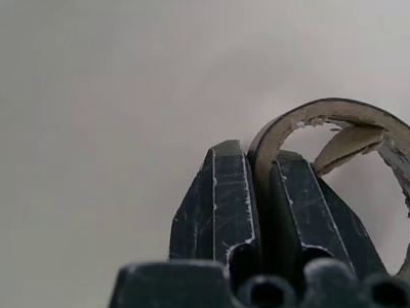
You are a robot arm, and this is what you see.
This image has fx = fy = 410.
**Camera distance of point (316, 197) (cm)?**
About 7.4 cm.

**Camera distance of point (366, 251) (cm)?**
About 6.3 cm.

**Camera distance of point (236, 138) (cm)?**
About 10.3 cm.

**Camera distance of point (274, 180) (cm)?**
About 8.8 cm.

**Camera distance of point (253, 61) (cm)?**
About 11.5 cm.

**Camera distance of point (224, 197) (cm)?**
About 7.5 cm.

